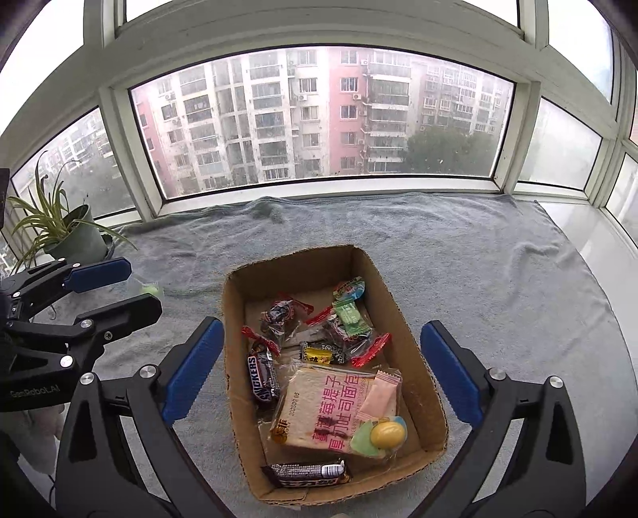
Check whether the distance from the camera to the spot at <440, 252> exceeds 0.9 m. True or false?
False.

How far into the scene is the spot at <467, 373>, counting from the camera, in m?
0.068 m.

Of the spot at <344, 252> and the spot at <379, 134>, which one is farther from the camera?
The spot at <379, 134>.

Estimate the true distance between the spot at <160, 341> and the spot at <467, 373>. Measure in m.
0.352 m.

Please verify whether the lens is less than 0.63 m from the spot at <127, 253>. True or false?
True.

